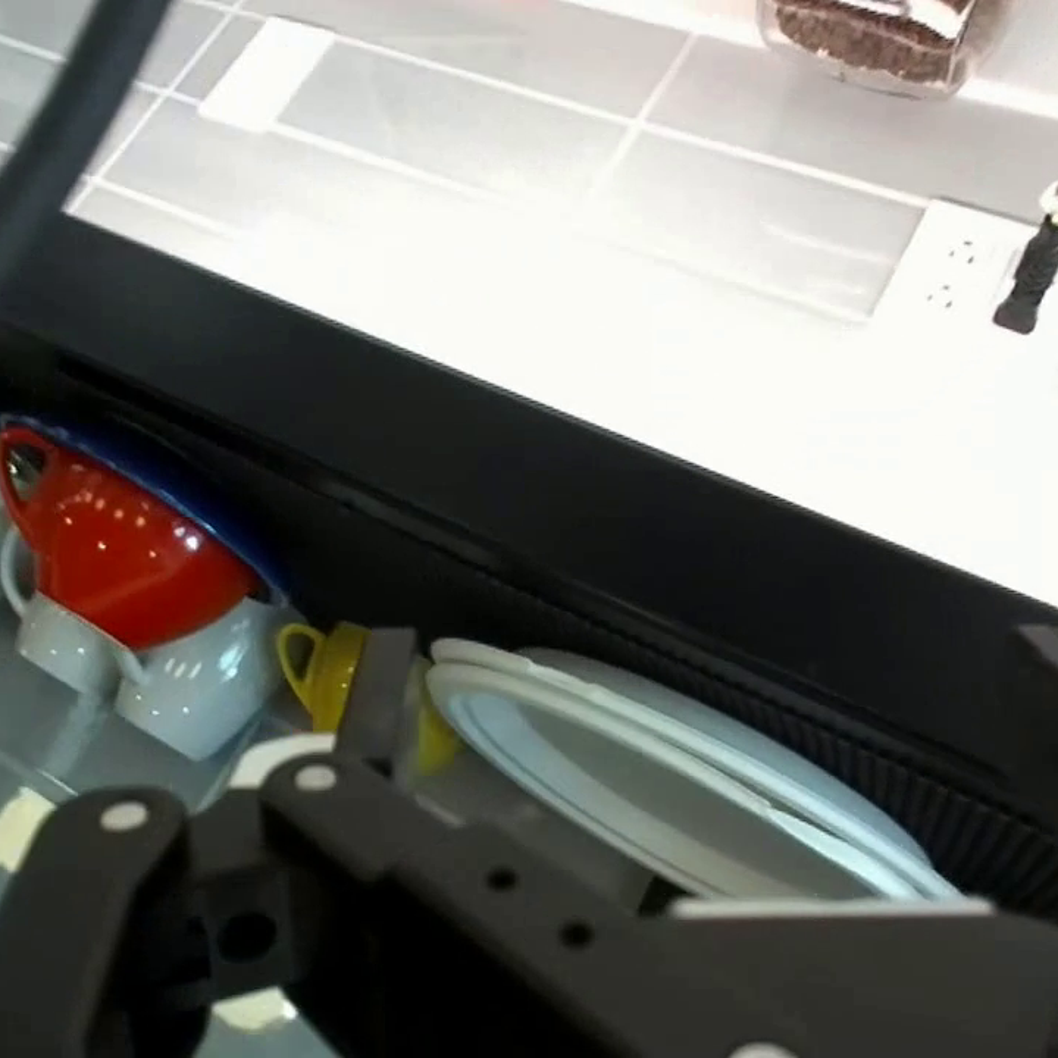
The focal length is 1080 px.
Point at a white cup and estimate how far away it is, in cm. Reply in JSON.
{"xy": [197, 681], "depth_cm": 58.6}
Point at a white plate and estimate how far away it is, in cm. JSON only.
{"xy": [660, 805], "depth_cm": 35.7}
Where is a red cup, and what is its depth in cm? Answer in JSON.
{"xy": [138, 570], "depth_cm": 41.7}
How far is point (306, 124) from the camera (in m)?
0.896
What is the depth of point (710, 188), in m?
0.787
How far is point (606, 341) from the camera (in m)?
0.751
